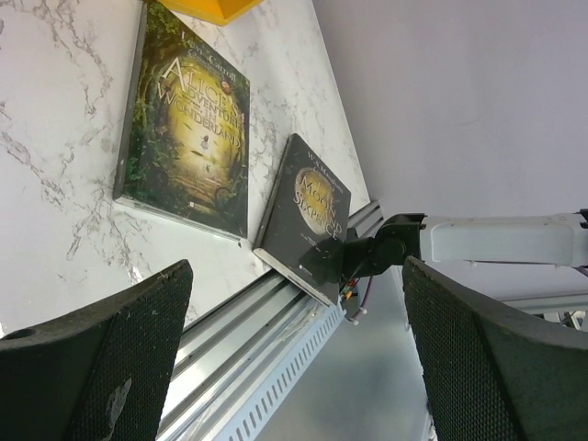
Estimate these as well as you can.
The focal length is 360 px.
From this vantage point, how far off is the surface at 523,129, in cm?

About 69.0 cm

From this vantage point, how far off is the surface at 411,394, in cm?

About 76.9 cm

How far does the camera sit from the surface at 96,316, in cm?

About 8.9 cm

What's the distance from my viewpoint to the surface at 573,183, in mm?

About 680 mm

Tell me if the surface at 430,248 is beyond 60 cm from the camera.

No

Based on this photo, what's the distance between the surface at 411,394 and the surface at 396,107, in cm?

About 62.1 cm

